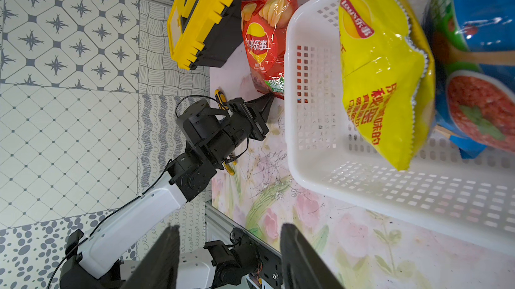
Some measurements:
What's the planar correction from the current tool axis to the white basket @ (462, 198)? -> You'd move 24.2 cm right and 8.0 cm down.
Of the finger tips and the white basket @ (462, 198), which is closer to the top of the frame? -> The white basket @ (462, 198) is closer to the top edge than the finger tips.
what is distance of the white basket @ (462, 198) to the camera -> Estimated at 21.7 cm.
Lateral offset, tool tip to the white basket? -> Just about 24.2 cm right.
